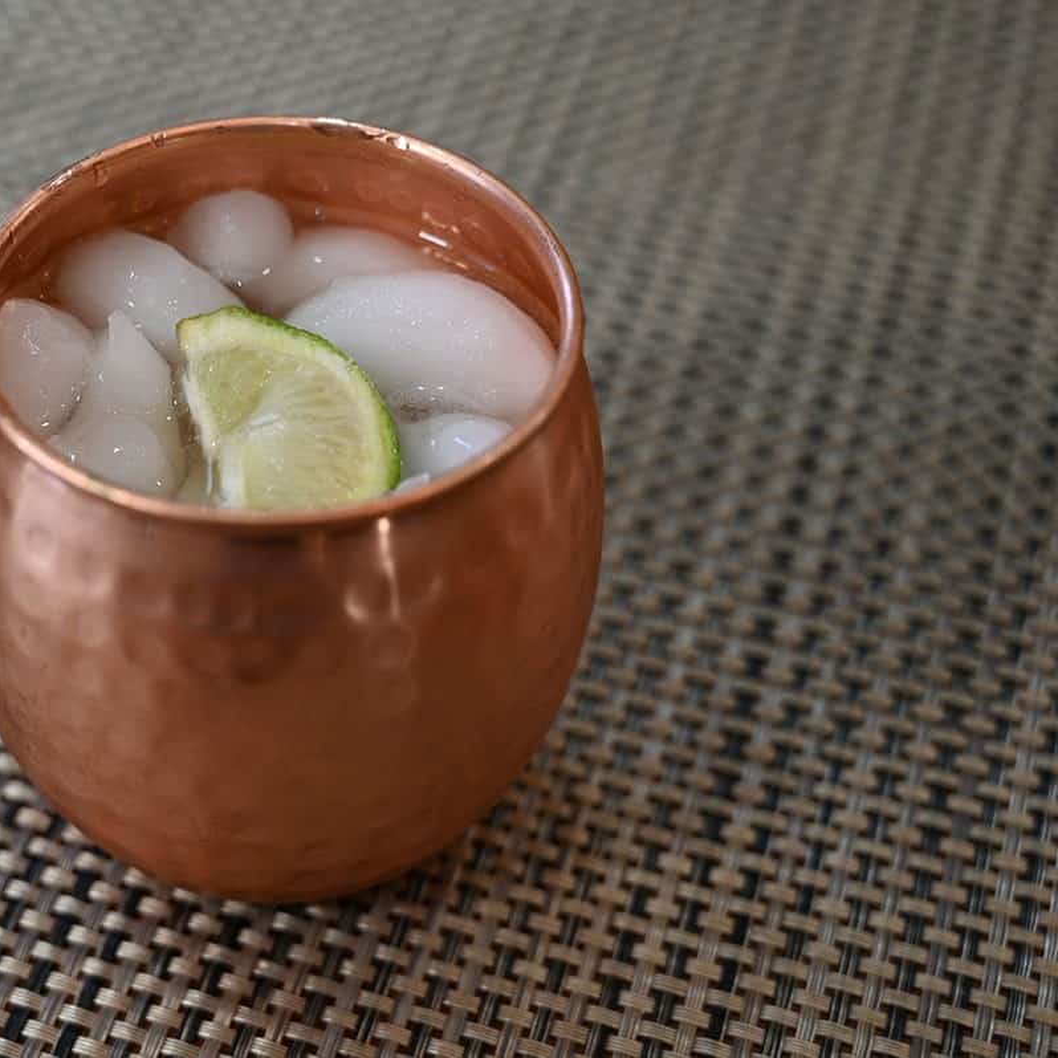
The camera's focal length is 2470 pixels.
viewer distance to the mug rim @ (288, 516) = 302 mm.
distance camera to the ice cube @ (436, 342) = 353 mm.
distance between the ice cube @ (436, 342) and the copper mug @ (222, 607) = 65 mm.
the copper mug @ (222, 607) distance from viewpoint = 309 mm.
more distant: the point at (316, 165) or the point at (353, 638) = The point at (316, 165).
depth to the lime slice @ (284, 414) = 337 mm.
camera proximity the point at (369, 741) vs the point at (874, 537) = The point at (369, 741).
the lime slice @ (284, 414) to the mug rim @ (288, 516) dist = 37 mm.
